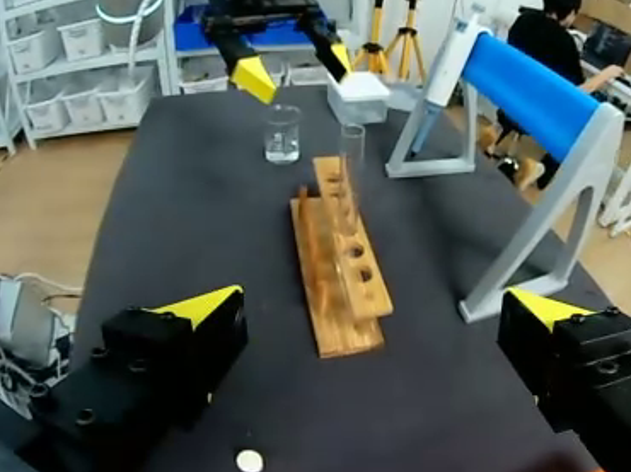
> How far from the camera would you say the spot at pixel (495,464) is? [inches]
Approx. 10.6 inches.
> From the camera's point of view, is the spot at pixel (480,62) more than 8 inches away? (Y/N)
Y.
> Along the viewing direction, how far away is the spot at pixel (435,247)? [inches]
Approx. 18.7 inches.
